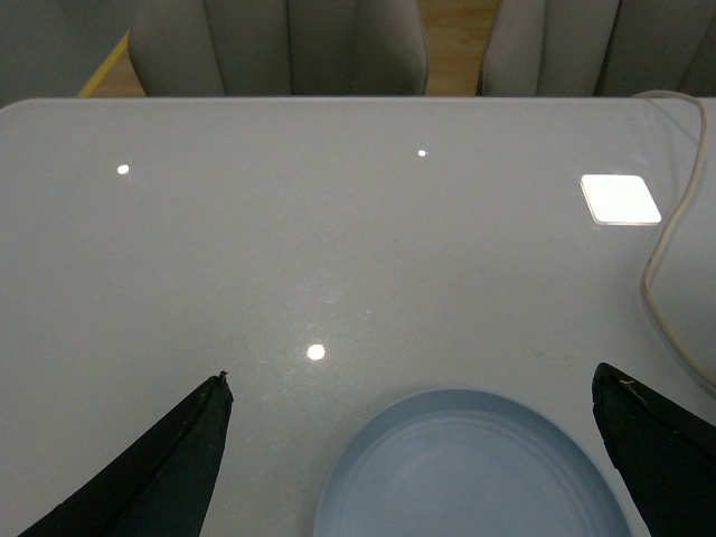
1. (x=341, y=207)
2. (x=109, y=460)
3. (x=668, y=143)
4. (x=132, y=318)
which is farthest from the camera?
(x=668, y=143)

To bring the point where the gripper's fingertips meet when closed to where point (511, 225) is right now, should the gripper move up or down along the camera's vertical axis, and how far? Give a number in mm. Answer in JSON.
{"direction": "up", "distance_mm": 73}

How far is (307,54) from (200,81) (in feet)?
0.630

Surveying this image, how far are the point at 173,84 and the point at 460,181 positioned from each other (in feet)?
1.749

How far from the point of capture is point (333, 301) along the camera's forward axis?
41.2 cm

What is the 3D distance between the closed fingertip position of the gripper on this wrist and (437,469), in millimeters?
249

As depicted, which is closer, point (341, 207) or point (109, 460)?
point (109, 460)

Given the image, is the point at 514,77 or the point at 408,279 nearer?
the point at 408,279

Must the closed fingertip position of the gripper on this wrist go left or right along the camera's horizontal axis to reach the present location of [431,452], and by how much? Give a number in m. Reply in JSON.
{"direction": "right", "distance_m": 0.044}

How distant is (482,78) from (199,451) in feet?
2.329

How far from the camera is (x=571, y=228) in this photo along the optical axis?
0.465 metres

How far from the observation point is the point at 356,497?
306 millimetres

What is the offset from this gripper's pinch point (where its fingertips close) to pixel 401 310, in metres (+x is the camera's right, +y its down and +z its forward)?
(0.029, 0.011, 0.304)

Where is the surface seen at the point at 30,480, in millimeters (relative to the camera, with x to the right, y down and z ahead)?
(-238, 150, 321)

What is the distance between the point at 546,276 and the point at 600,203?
13.4cm

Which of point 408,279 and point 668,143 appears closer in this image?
point 408,279

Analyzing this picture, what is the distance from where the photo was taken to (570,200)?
19.39 inches

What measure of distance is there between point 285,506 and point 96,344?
223 millimetres

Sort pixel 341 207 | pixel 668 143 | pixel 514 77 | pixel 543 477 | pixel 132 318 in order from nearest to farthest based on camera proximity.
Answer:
pixel 543 477 < pixel 132 318 < pixel 341 207 < pixel 668 143 < pixel 514 77

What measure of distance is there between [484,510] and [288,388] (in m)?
0.168

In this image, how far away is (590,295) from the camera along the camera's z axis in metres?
0.411

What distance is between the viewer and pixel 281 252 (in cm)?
45.3

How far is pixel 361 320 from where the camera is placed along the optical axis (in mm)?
399

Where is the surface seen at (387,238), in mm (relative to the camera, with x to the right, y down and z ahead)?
(30, -37, 461)

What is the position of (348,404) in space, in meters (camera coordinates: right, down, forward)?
(-0.008, 0.102, 0.349)

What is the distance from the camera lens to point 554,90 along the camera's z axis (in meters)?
0.747

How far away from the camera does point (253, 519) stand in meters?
0.300
